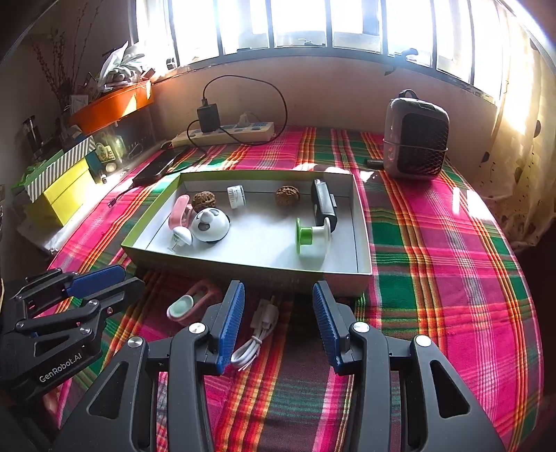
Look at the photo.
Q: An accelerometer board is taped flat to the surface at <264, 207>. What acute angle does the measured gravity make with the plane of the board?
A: 89°.
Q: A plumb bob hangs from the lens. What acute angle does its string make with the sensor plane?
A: 43°.
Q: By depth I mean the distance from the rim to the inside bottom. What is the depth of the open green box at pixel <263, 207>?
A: 3.4 centimeters.
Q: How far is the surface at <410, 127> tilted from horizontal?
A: 81°.
